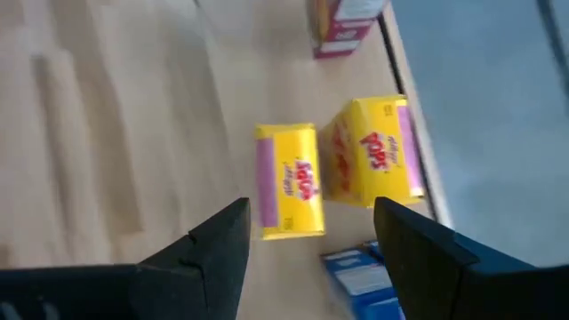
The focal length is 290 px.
At full length, the yellow box seen at (287, 151) measures close to 6.6 cm.
A gripper closing on the yellow box seen at (287, 151) needs an opening of about 3.8 cm.
From the viewpoint of this photo, the blue carton seen at (362, 287) is 19.3 cm away.
